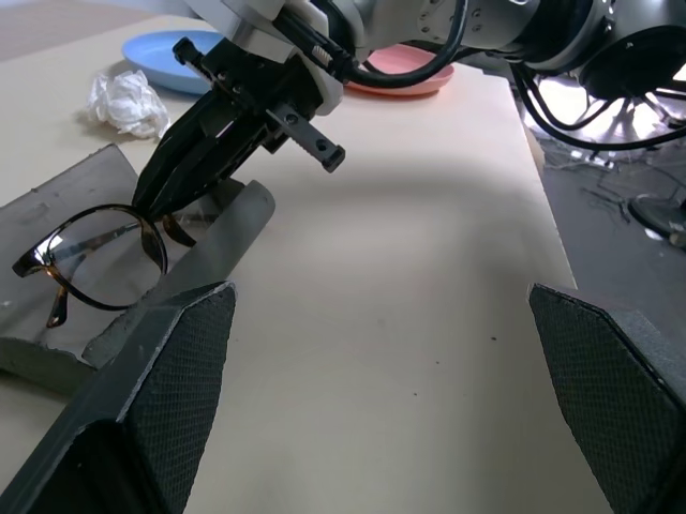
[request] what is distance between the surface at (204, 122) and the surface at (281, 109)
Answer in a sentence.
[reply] The 3D distance between the surface at (204, 122) and the surface at (281, 109) comes to 4.5 cm.
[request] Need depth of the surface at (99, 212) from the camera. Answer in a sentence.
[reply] The surface at (99, 212) lies at roughly 22.5 cm from the camera.
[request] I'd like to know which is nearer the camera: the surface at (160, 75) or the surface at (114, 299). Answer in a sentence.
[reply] Between the surface at (160, 75) and the surface at (114, 299), the one that comes first in depth is the surface at (114, 299).
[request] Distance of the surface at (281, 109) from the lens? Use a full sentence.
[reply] The distance between the camera and the surface at (281, 109) comes out to 20.0 cm.
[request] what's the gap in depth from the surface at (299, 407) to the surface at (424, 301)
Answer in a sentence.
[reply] How much farther the surface at (424, 301) is than the surface at (299, 407) from the camera: 6.1 cm.
